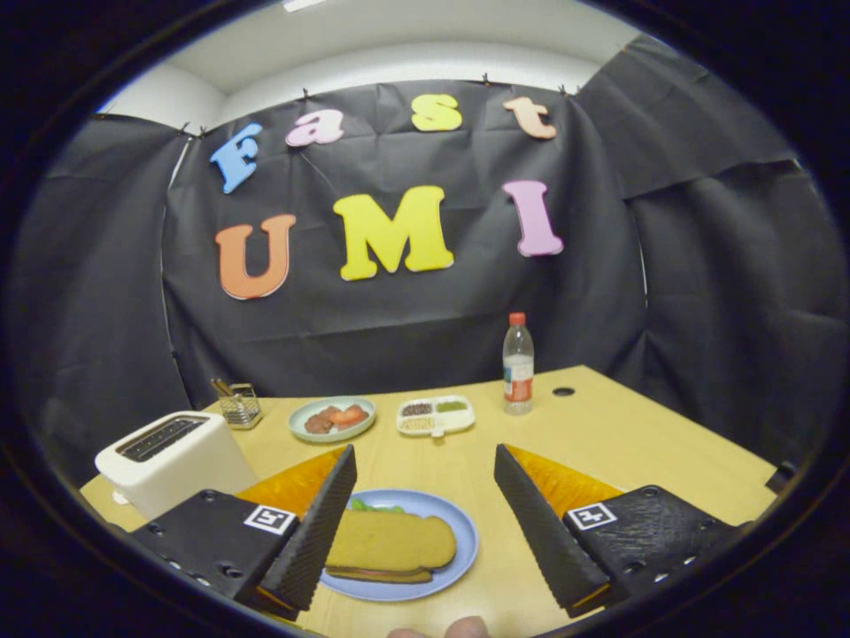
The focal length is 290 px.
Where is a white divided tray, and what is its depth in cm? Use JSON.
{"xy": [436, 414], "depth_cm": 58.5}
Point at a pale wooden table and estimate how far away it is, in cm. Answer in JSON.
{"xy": [619, 443], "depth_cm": 35.7}
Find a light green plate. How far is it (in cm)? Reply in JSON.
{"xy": [332, 418], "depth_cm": 57.5}
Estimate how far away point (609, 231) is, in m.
0.83
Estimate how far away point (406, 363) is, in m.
0.88
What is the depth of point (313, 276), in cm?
84.0
